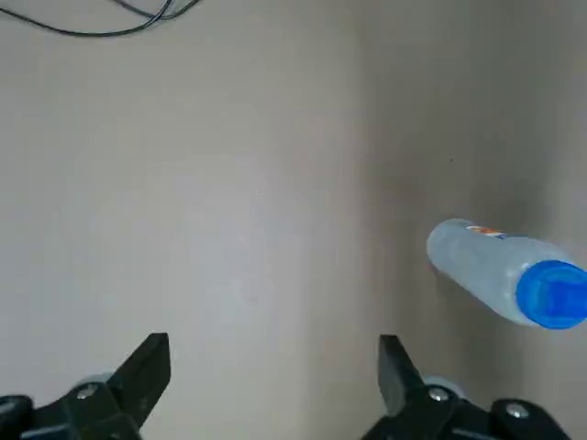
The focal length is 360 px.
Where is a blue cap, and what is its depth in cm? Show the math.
Location: (551, 291)
Opposite edges: (551, 260), (551, 328)
Span in the image = 328 - 260 = 68 px
Real span ≈ 6.1 cm
Depth = focal length × real span / span in the image = 360 × 6.1 / 68 = 32.3 cm
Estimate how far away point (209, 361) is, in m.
0.606
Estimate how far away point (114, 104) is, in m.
0.553
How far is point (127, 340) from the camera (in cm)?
60.8
